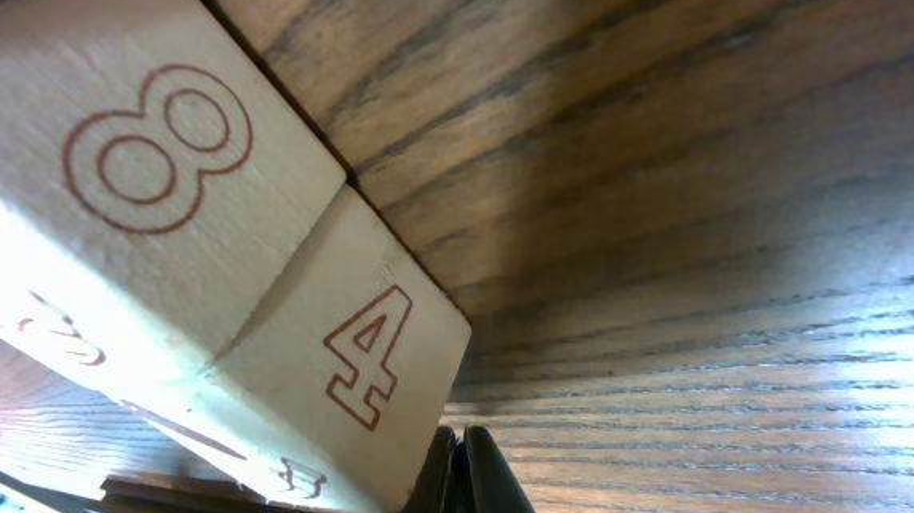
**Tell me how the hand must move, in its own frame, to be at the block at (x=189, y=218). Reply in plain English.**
Measured from the fingertips in the gripper frame, the block at (x=189, y=218) lies 2.5 centimeters to the left, 5.4 centimeters up and 2.5 centimeters back.

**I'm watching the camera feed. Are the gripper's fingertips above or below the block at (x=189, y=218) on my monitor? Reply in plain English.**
In the frame, the gripper's fingertips are below the block at (x=189, y=218).

